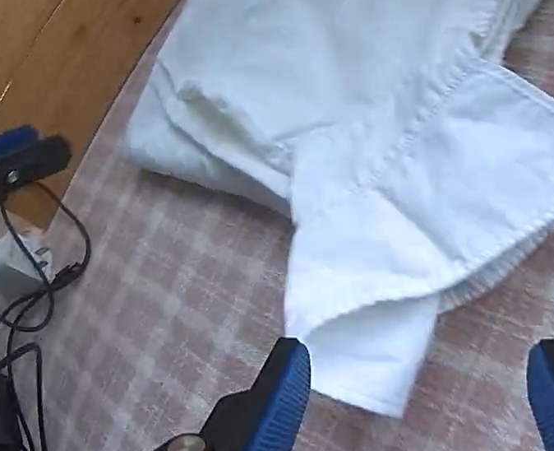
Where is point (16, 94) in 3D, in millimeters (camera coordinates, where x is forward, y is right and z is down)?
(373, -224, -104)

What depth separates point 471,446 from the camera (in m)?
0.155

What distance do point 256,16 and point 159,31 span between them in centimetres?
17.2

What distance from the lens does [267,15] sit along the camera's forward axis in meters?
0.281

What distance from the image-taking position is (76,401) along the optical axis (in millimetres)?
292

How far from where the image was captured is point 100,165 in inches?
14.79

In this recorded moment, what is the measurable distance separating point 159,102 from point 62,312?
158mm

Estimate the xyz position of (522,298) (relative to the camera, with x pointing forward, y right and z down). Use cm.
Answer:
(16.4, 8.7, 2.7)

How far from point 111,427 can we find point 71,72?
0.285 meters

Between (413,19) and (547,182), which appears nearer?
(547,182)

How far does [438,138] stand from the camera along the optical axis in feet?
0.615

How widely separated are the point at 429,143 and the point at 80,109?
32.7 centimetres

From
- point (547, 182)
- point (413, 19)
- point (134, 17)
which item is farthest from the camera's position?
point (134, 17)

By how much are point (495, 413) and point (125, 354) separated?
0.672ft

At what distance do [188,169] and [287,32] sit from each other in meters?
0.091

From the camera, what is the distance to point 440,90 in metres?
0.196

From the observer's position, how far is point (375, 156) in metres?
0.200

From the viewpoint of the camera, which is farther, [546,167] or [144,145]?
[144,145]

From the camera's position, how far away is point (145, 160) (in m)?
0.299

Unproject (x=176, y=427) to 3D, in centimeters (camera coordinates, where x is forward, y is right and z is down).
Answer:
(23.8, -5.5, 9.9)

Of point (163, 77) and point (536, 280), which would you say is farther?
point (163, 77)

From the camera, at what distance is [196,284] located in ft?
0.864

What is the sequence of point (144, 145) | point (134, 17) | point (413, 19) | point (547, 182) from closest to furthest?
1. point (547, 182)
2. point (413, 19)
3. point (144, 145)
4. point (134, 17)
